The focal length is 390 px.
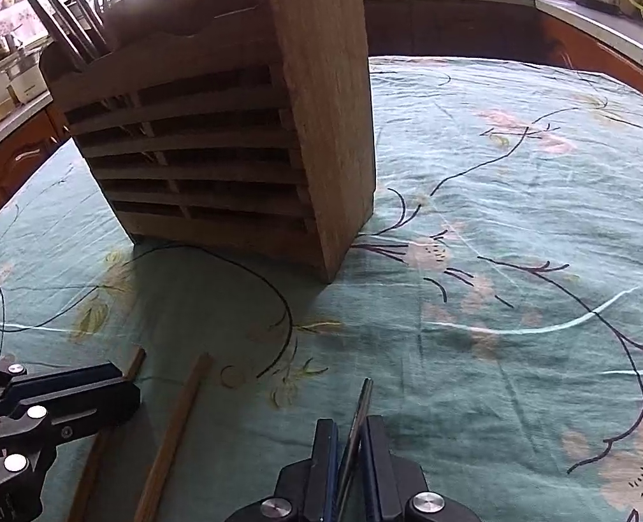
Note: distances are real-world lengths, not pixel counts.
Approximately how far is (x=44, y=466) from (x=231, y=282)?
110mm

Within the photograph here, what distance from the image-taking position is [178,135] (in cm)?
13.9

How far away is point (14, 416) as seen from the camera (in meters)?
0.090

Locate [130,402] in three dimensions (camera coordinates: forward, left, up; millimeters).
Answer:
(129, 74, -51)

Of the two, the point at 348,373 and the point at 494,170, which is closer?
the point at 348,373

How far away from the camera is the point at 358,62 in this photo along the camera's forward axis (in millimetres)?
141

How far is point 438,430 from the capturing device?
108mm

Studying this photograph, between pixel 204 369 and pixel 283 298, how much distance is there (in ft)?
0.141

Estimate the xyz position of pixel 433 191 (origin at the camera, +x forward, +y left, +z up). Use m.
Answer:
(0.195, -0.057, 0.037)

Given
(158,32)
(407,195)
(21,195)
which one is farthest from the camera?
(21,195)

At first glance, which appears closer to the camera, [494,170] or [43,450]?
[43,450]

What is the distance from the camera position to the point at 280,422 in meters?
0.120

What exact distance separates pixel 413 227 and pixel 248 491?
13.1cm

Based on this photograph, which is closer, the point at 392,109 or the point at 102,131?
the point at 102,131

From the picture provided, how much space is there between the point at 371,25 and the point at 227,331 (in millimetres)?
1050

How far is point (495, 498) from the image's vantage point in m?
0.088

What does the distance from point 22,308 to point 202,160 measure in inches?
6.68

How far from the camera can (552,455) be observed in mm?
92

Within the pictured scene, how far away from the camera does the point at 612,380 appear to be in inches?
4.12

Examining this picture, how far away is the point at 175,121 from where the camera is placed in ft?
0.447

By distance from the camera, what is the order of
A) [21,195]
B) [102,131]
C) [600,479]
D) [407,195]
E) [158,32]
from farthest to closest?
[21,195] → [407,195] → [102,131] → [158,32] → [600,479]

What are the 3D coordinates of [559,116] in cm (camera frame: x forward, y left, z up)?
(25.7, -18.5, 12.4)

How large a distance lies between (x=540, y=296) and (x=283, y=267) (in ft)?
0.356
